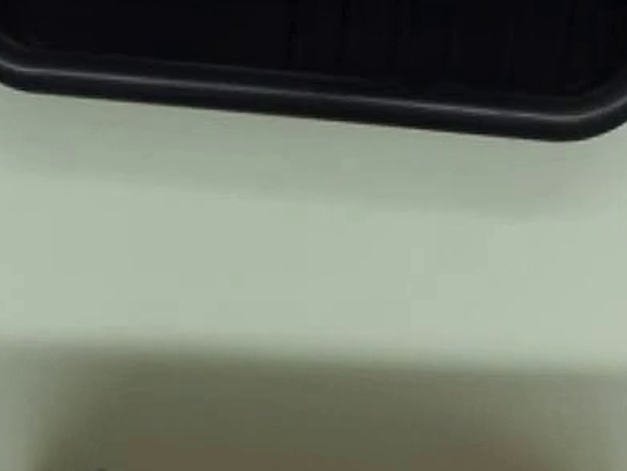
Query: Less than 8 inches from the camera: is that where the spot at (584, 120) is?
Result: No.
Query: From where this photo was taken, how far away is the spot at (70, 255)? Measure in inches. Roughly is fine.
Result: 16 inches from the camera.
Query: From where this photo was taken, how far away is the spot at (228, 5)? Measure in inches. Roughly is fine.
Result: About 16 inches from the camera.
Query: how far is the spot at (539, 276) from the spot at (228, 5) in real life
Measure in inches. Roughly is fine.
Result: Just about 6 inches.
Query: Camera distance of the spot at (539, 276)? Measure in inches. Roughly is fine.
Result: It's roughly 16 inches from the lens.
Query: At what distance from the camera does the spot at (332, 216) appear? Measure in inches. Roughly is fine.
Result: Around 16 inches.
Query: What distance is there between the spot at (584, 120) and the spot at (70, 255)? Measure in inches. Roughly is fine.
Result: That's roughly 7 inches.
Query: Give the depth of the spot at (498, 36) relative to the camera. Measure in inches. Roughly is fine.
Result: I'd estimate 16 inches.
